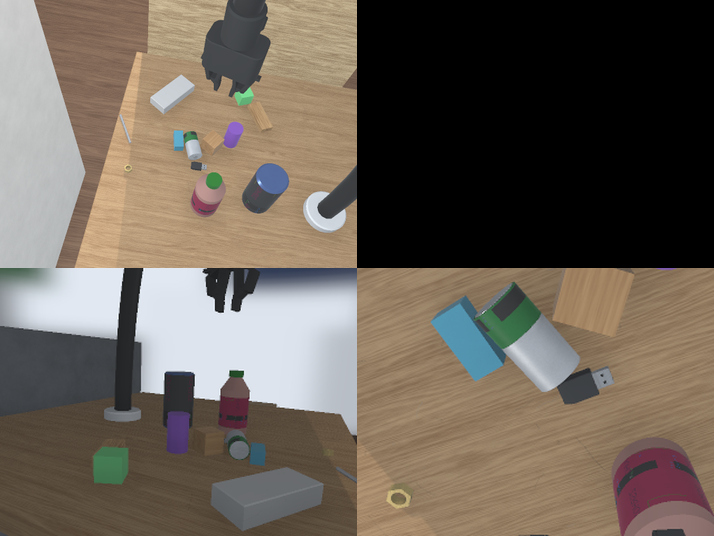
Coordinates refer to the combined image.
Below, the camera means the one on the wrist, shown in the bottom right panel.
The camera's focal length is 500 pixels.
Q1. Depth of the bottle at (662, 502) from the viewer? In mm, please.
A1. Roughly 285mm.

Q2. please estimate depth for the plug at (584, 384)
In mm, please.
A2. It's roughly 330mm from the lens.

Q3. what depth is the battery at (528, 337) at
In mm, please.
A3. I'd estimate 295mm.

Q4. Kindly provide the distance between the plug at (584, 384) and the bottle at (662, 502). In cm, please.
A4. Around 9.4cm.

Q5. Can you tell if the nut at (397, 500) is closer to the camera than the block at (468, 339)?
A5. No

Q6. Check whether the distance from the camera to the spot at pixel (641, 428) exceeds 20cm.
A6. Yes

